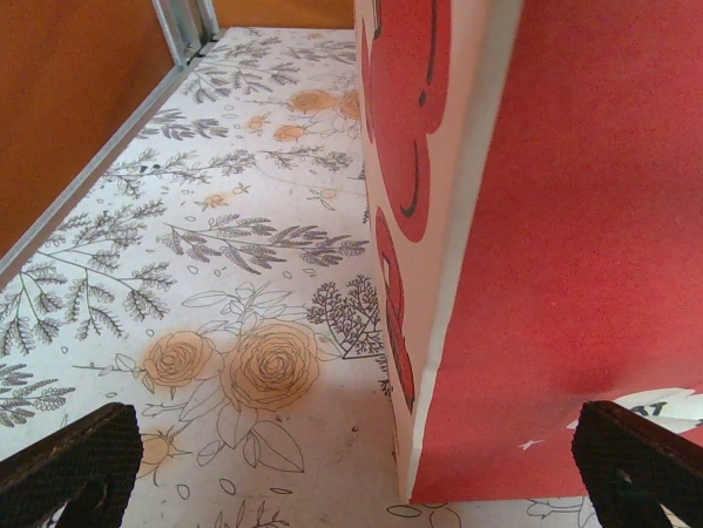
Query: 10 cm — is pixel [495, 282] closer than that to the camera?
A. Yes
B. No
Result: A.
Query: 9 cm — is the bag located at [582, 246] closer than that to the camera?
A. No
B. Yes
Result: B.
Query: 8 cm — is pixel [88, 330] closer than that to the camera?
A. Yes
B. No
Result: B.
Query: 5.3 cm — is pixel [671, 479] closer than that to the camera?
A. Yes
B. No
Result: B.
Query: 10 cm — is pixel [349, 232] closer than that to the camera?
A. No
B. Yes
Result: A.
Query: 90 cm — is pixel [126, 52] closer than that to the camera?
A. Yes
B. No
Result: A.
